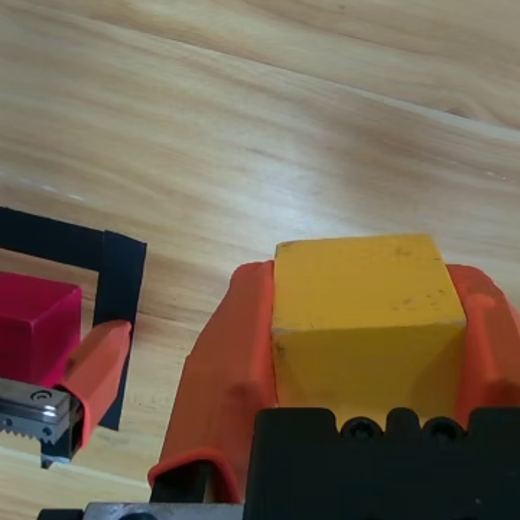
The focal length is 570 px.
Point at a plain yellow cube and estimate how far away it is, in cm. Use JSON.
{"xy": [369, 327], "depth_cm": 11.2}
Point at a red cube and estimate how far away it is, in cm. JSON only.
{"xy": [18, 321], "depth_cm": 22.3}
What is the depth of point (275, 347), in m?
0.11
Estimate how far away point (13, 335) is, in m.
0.23
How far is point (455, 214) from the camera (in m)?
0.24
